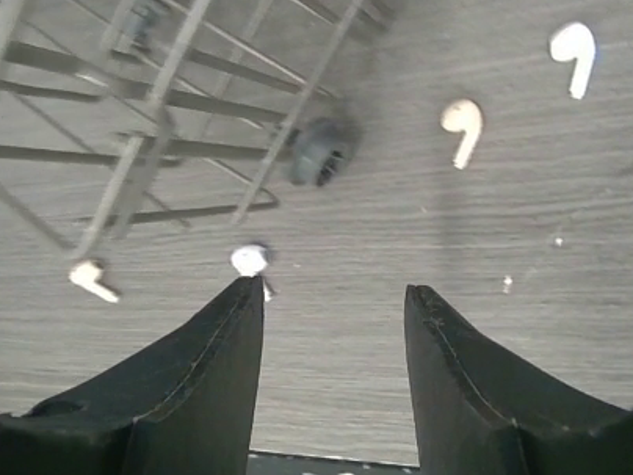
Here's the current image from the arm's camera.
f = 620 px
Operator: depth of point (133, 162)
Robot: Approx. 0.165 meters
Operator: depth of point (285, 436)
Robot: Approx. 0.346 meters
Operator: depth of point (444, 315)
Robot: Approx. 0.118 meters
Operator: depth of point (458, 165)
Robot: Approx. 0.289 meters
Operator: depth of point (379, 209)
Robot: Approx. 0.310 meters
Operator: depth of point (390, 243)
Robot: Approx. 0.310 meters
